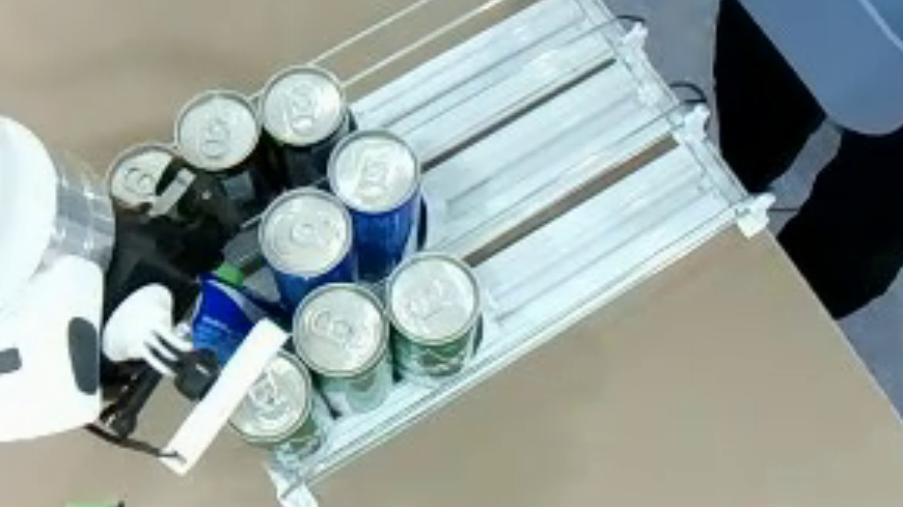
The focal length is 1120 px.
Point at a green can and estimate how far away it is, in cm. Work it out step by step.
Location: (434, 290)
Edge pixels: (390, 315), (481, 315)
Apparent span = 481 - 390 = 91 px
Real span ~ 4.8 cm
Distance from the camera = focal length * real span / apparent span = 1120 * 4.8 / 91 = 59.1 cm
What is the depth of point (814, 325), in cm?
73.1
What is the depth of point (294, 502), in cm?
69.1
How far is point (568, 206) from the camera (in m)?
0.76
